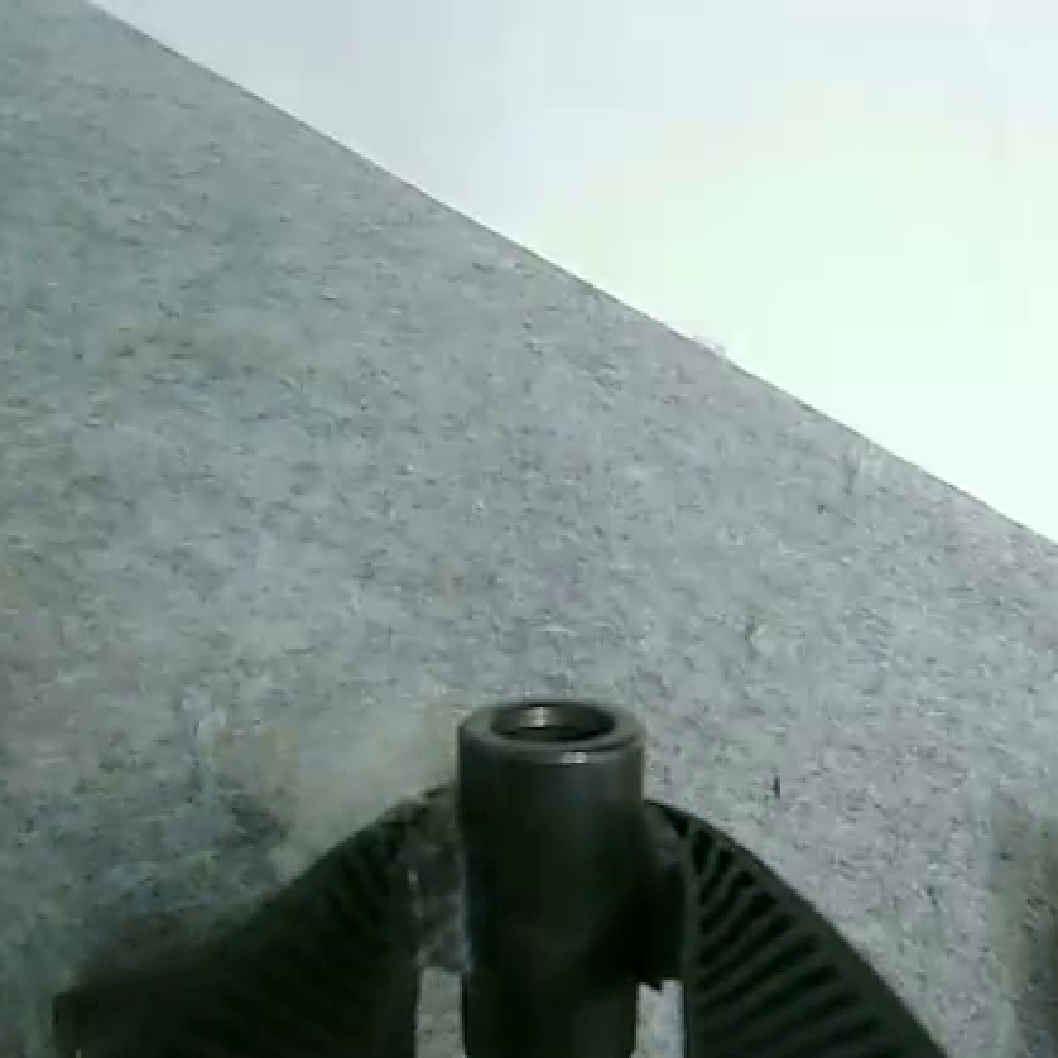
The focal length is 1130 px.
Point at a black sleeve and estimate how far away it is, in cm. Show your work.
Location: (549, 885)
Opposite edges: (466, 898), (670, 889)
Apparent size = sqrt((670 - 466)^2 + (898 - 889)^2) = 204 px
Physical size: about 2.1 cm
Depth = focal length * physical size / apparent size = 1130 * 2.1 / 204 = 11.6 cm
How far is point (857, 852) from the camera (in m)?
0.285
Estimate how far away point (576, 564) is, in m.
0.339
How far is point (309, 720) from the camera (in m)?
0.261
